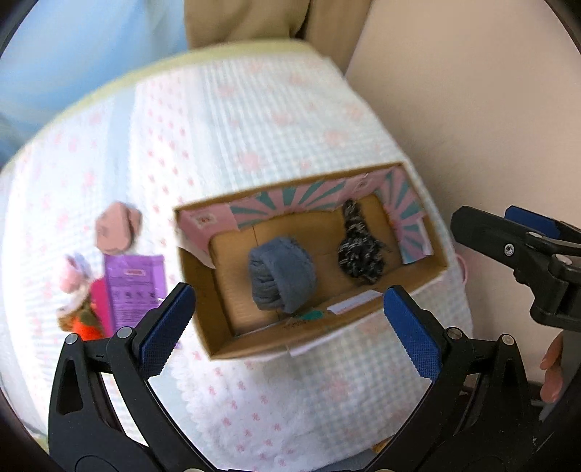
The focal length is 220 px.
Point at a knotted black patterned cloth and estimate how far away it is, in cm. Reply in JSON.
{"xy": [359, 249], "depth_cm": 29.4}
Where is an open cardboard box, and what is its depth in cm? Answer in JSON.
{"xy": [332, 260], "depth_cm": 32.5}
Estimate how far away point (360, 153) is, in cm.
41.4
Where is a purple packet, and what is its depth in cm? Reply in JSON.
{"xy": [133, 287], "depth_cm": 25.9}
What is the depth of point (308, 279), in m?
0.257
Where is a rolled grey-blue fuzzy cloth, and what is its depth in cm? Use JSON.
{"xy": [281, 278], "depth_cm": 25.1}
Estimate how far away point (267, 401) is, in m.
0.246
